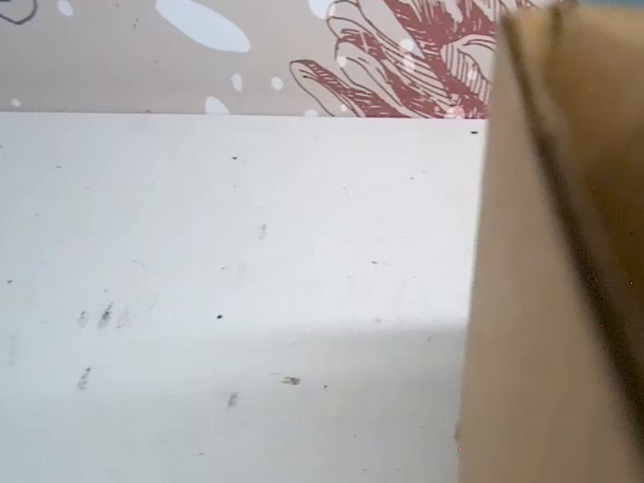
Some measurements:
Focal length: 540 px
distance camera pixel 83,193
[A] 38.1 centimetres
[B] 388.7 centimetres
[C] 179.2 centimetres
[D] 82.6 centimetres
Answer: [A] 38.1 centimetres
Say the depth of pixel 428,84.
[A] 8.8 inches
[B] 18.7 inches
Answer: [B] 18.7 inches
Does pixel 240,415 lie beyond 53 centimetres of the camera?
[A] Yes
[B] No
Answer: [B] No
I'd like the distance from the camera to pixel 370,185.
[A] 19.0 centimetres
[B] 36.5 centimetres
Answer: [B] 36.5 centimetres
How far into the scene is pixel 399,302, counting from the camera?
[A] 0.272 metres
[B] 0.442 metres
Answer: [A] 0.272 metres
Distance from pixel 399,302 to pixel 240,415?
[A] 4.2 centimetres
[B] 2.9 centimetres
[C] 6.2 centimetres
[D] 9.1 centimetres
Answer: [D] 9.1 centimetres
